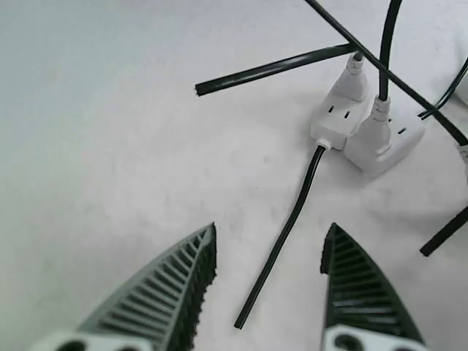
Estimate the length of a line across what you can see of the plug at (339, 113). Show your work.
Actual size ≈ 5.6 cm
Edges: (320, 144), (364, 75)
Apparent size = √((364 − 320)² + (144 − 75)²) = 82 px
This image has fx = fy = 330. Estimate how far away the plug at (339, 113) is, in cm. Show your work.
Depth = focal length × actual size / apparent size = 330 × 5.6 / 82 = 22.5 cm
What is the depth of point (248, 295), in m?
0.203
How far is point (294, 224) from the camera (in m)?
0.224
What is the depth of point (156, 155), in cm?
26.5
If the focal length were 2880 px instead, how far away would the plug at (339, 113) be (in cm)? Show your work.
Depth = focal length × actual size / apparent size = 2880 × 5.6 / 82 = 196.7 cm
